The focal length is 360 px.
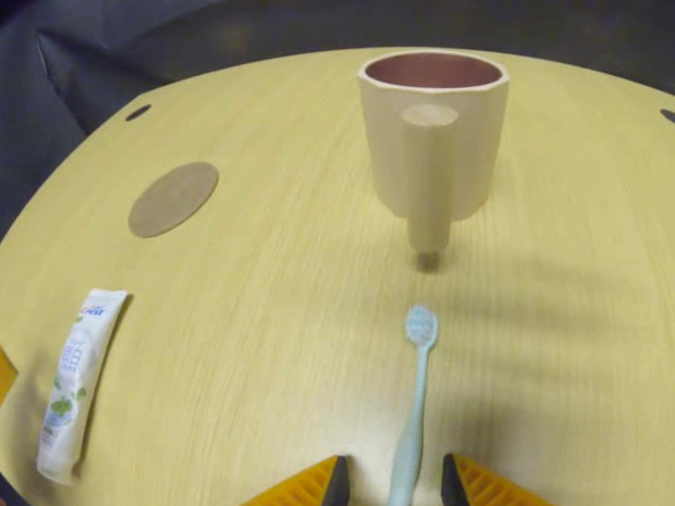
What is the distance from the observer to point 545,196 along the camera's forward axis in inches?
7.88

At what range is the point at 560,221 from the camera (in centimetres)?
18.5

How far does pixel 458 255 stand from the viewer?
0.604ft

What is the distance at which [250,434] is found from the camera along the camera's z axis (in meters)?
0.143

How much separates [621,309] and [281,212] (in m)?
0.221

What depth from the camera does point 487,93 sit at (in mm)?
131

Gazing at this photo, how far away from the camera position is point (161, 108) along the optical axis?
49.1cm

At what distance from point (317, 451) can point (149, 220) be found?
0.245 m

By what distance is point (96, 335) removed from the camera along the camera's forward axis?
0.614 feet

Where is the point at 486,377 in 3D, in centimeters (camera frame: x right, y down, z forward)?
(6.7, 6.3, 13.8)

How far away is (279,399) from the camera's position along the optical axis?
152mm

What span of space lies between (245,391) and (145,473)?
90 mm

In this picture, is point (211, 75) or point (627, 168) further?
point (211, 75)

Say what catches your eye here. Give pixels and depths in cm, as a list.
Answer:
- toothbrush (403, 448): 12.2 cm
- cup (433, 139): 11.2 cm
- round coaster (173, 198): 28.1 cm

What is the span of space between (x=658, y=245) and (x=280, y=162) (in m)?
0.291

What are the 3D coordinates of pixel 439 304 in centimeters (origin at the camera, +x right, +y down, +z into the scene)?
(5.1, 2.9, 16.7)

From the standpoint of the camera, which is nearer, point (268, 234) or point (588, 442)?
point (588, 442)
